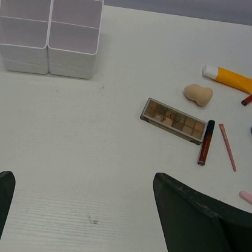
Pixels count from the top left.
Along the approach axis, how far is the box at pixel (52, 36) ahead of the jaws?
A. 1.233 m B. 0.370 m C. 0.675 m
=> B
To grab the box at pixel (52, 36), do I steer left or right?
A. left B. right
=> A
